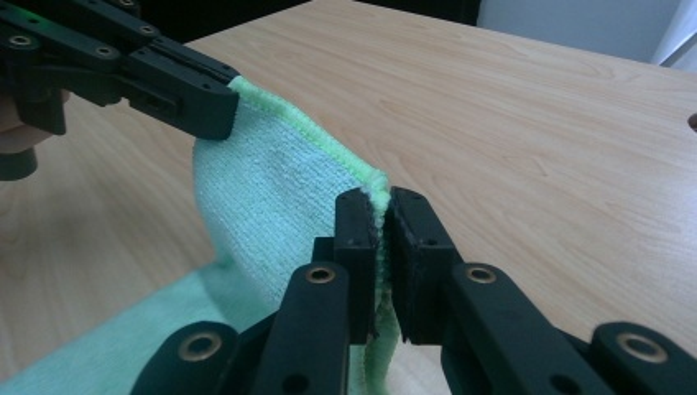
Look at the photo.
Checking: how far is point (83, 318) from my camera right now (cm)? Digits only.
19.1
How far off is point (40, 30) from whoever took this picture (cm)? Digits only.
12.0
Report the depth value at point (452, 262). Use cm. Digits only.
7.5
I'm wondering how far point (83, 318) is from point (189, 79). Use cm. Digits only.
14.8
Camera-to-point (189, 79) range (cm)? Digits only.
13.4
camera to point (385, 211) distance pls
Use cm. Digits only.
9.7
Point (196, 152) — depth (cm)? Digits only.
15.4
